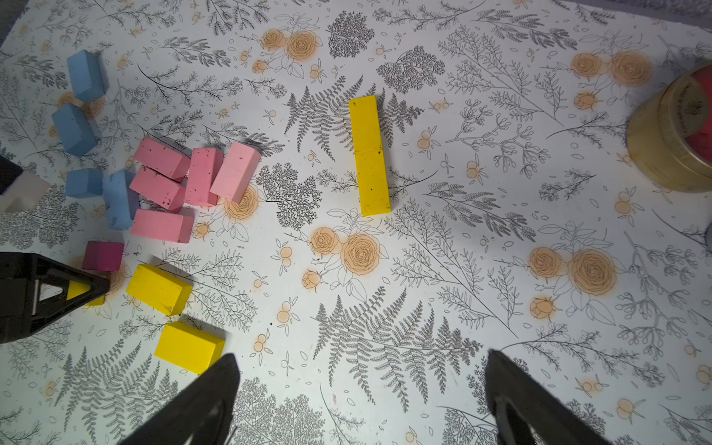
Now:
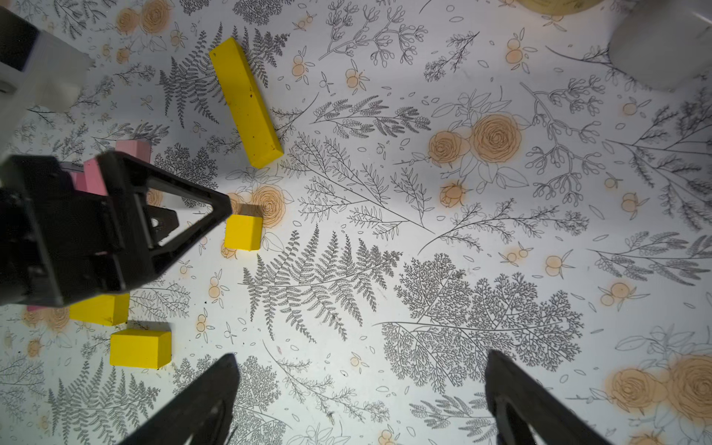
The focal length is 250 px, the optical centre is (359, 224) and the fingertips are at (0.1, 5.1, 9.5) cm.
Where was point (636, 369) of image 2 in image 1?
out of view
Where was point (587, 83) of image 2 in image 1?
[682, 254]
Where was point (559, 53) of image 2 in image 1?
[663, 219]
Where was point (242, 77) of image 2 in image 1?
[375, 133]
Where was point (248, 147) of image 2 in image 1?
[364, 196]
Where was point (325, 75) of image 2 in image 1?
[448, 158]
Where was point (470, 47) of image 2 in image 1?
[585, 184]
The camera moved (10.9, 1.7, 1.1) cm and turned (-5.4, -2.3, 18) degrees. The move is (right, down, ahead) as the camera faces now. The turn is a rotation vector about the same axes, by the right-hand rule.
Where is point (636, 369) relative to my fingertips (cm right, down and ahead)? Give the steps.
Match in image 1: out of view, so can't triangulate
Estimated depth ≈ 18.5 cm
Right of the camera ≈ 20.6 cm
Down from the camera ≈ 10.1 cm
From the fingertips = (right, down, depth) - fingertips = (20.6, 10.1, 18.5) - (0.1, 5.1, 9.5) = (20.5, 5.0, 9.0) cm
Between the fingers? no
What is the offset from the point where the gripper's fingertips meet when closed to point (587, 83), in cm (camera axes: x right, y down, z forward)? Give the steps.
Match in image 1: (682, 254)
Lens distortion: small
Corrected for the turn = (682, 254) rotated by (5.4, 2.3, -18) degrees = (704, 122)
Disparity in x = 704 - 587 = 117 px
Pixels from centre = 704 - 359 = 345 px
Depth = (focal length * move right - pixels from centre * move ahead) / disparity = (250 * 10.9 - 345 * 1.1) / 117 = (2725 - 379.5) / 117 = 2345.5 / 117 = 20.0 cm
Right of the camera ≈ 18.3 cm
Down from the camera ≈ -10.5 cm
From the fingertips = (right, down, depth) - fingertips = (18.3, -10.5, 20.0) - (0.1, 5.1, 9.5) = (18.2, -15.6, 10.5) cm
Between the fingers? no
